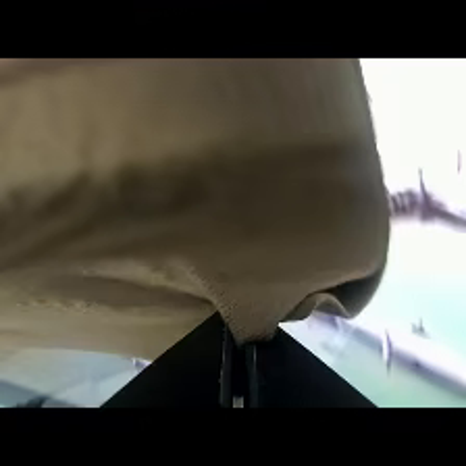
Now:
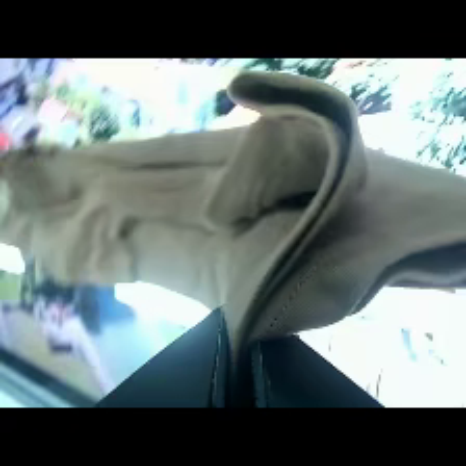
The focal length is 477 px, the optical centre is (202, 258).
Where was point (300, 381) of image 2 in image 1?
on the gripper
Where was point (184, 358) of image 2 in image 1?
on the gripper
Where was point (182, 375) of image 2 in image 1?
on the gripper
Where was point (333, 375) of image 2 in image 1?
on the gripper
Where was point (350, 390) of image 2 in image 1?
on the gripper
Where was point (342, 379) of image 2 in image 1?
on the gripper
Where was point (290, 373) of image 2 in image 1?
on the gripper
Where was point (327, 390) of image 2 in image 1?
on the gripper
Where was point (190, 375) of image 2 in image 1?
on the gripper
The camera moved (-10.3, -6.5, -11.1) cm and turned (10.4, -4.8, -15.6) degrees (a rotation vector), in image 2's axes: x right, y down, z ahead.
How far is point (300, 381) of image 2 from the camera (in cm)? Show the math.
In image 1: it moves with the camera, so can't triangulate
Depth ≈ 11.6 cm
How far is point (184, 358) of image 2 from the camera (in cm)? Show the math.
In image 1: it moves with the camera, so can't triangulate
Depth ≈ 12.7 cm
